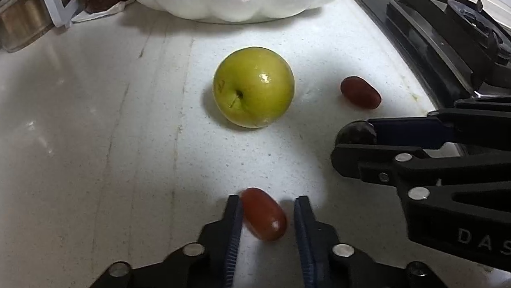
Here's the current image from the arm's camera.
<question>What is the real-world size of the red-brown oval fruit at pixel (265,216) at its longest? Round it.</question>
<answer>3 cm</answer>
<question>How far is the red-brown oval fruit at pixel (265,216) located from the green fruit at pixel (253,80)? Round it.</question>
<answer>7 cm</answer>
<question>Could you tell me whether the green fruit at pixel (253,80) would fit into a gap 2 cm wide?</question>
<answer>No</answer>
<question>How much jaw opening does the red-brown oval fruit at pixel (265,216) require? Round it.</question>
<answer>2 cm</answer>
